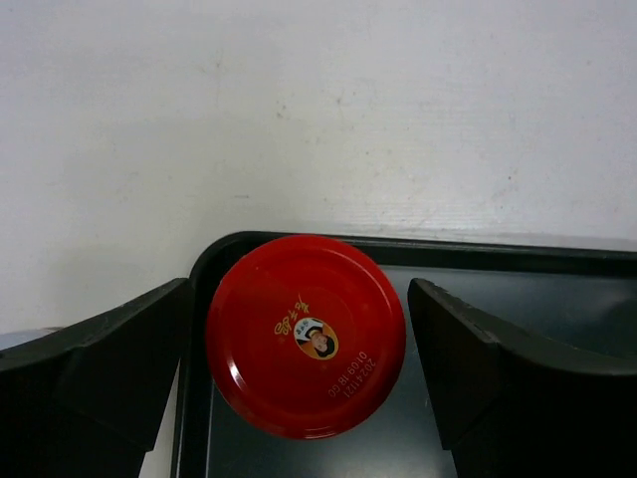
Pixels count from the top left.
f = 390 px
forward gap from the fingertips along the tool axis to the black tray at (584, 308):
5.3 cm.
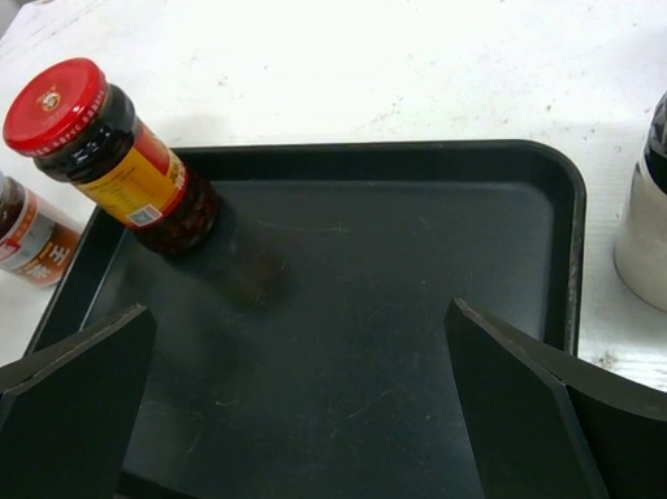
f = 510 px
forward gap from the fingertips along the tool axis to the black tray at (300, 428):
2.4 cm.
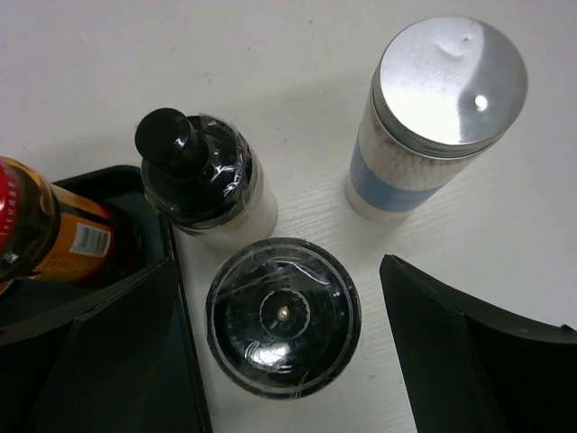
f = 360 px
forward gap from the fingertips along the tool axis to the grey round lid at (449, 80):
4.7 cm.
